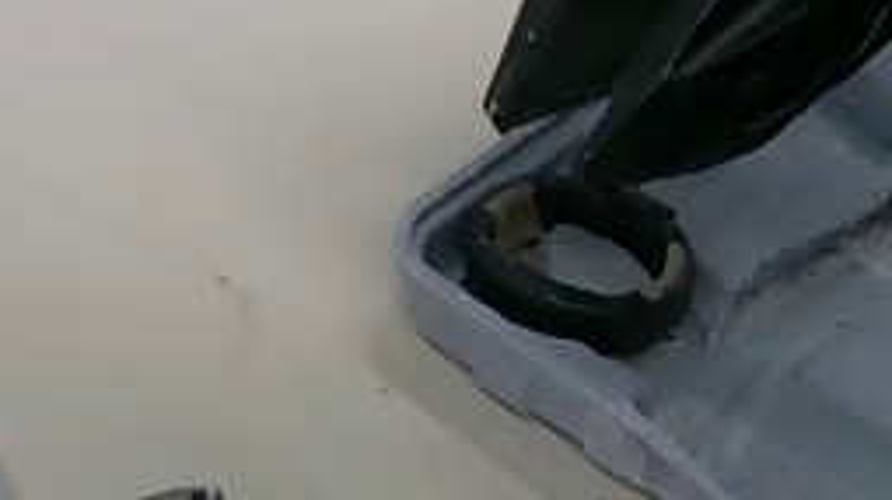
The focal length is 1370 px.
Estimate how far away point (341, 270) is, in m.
0.272
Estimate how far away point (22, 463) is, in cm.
23.6
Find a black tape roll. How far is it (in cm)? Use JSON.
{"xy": [519, 215], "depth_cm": 26.6}
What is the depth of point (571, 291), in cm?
24.5
